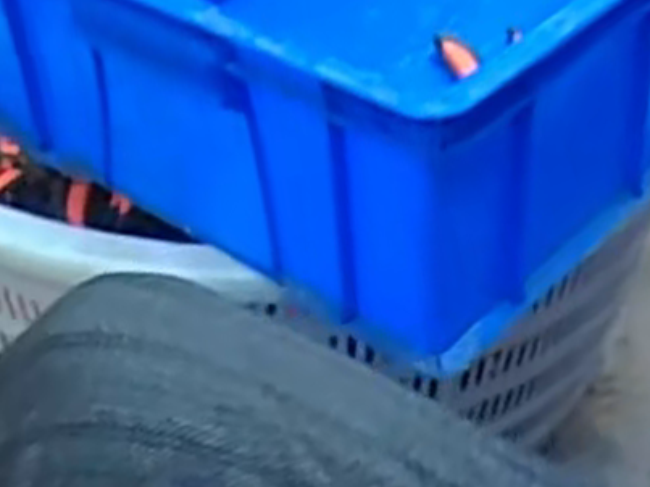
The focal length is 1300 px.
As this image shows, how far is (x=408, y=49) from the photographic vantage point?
78.6 centimetres

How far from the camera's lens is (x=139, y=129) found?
0.631 m

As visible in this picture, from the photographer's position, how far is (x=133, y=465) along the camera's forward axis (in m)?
0.418

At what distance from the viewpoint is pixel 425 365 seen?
22.55 inches

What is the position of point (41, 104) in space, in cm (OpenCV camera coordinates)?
(-14.8, -7.3, 68.9)

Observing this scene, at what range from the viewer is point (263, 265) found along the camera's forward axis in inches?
24.70

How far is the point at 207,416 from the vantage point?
420 mm

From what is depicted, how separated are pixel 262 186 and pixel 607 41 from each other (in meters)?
0.167

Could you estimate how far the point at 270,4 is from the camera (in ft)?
2.795

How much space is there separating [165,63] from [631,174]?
0.780 feet

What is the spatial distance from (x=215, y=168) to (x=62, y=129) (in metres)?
0.127

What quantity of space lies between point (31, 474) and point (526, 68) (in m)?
0.234

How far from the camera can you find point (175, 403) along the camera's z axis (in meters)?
0.420

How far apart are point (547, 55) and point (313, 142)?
10.2 cm

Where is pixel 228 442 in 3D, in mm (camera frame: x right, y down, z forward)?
(-30, 63, 419)

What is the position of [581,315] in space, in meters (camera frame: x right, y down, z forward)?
(0.165, 0.046, 0.829)

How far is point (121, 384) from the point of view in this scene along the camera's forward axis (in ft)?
1.386
